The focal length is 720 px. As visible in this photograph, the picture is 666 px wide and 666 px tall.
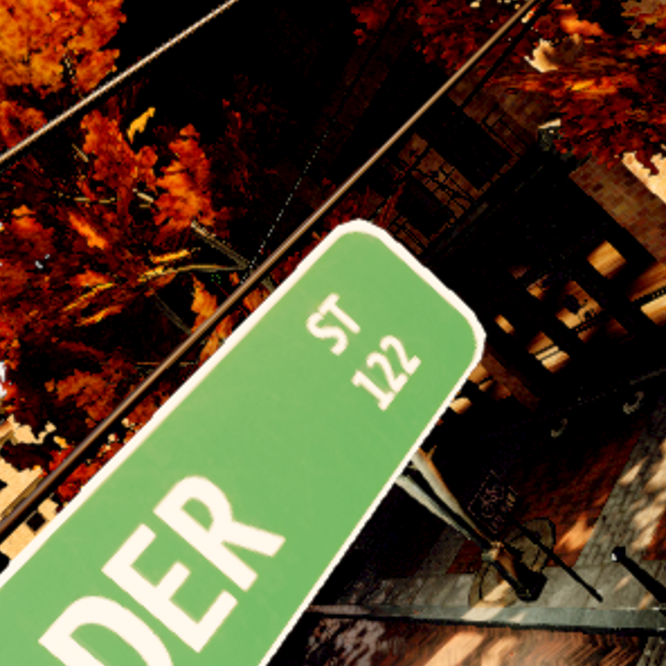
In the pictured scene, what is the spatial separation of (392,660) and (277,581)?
479 inches

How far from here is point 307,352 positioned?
163 cm

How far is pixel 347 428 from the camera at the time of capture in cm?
160

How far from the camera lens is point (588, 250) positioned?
21238mm

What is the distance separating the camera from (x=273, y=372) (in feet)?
5.21

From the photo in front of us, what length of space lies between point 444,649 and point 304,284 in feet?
35.7

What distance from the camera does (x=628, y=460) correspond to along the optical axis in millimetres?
10370

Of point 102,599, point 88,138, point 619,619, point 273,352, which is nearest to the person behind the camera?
point 102,599

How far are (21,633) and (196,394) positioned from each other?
0.53 metres

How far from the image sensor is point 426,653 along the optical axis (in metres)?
11.6

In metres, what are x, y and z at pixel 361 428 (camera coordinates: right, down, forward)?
(0.07, 0.21, 1.61)

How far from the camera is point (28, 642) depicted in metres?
1.28

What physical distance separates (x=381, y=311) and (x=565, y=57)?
29.2 ft

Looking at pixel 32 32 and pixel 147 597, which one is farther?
pixel 32 32

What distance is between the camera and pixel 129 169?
25.5 feet

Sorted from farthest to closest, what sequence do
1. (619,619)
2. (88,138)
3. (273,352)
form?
(619,619) → (88,138) → (273,352)

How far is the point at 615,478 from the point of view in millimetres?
10366

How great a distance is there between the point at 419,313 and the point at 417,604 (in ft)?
40.1

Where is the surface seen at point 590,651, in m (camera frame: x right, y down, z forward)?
(2.98, 3.66, 8.25)

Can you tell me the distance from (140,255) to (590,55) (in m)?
6.33

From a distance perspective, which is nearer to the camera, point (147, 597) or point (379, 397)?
point (147, 597)

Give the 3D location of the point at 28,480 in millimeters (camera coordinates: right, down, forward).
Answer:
(-17200, 8307, 41699)

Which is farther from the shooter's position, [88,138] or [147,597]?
[88,138]
